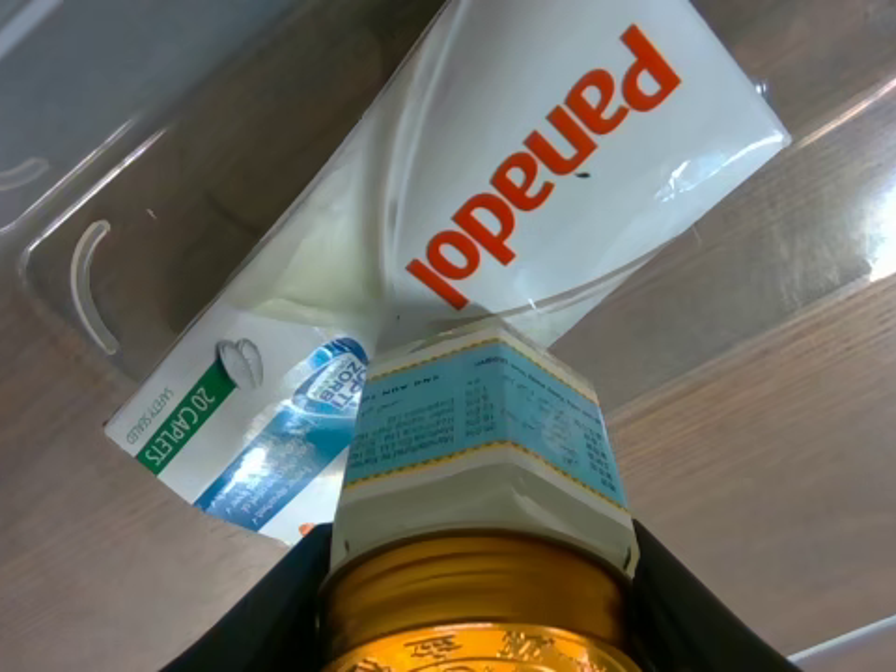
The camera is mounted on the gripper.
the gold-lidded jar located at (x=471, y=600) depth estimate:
0.063m
